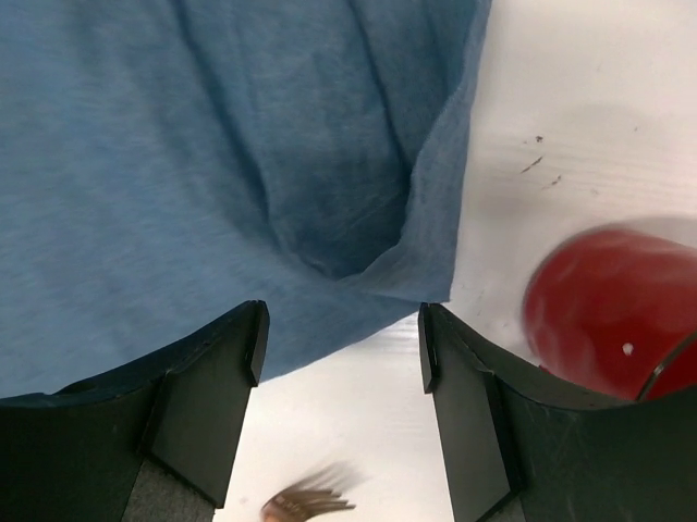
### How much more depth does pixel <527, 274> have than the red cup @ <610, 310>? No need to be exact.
53 millimeters

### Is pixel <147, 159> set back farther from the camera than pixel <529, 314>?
No

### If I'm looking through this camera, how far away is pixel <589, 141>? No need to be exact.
192 millimeters

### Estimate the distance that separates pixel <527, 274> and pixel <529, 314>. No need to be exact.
20 millimeters

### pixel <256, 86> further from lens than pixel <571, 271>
No

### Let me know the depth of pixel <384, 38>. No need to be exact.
164 millimeters

